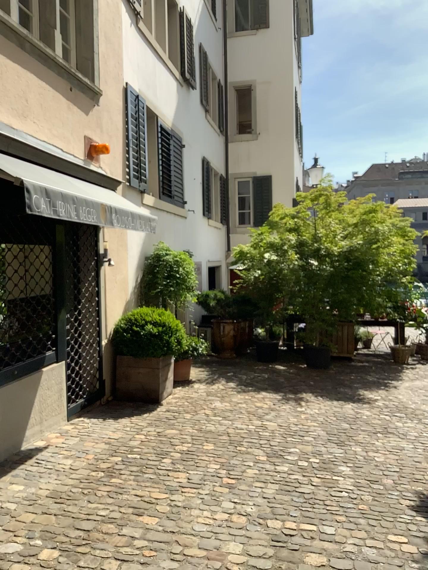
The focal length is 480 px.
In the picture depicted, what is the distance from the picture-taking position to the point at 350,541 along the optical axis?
2.76m

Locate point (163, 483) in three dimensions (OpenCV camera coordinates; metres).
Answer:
(-0.38, 1.44, 3.45)

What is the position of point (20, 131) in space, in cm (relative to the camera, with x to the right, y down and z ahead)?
(-162, -127, 398)

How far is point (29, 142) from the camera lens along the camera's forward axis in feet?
13.3

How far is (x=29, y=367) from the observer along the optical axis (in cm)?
432

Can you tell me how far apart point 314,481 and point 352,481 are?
0.98 feet

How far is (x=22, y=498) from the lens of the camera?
3.20 m

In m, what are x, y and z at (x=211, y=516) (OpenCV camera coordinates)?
(-0.02, 1.46, 2.99)

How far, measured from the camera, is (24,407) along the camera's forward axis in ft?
13.7

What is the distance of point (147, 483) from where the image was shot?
135 inches

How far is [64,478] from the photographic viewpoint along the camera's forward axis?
11.5ft

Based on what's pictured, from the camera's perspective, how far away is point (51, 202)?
11.0 ft

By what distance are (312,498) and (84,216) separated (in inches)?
108

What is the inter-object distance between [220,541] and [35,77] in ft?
13.4

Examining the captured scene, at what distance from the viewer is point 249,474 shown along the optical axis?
3.69 m
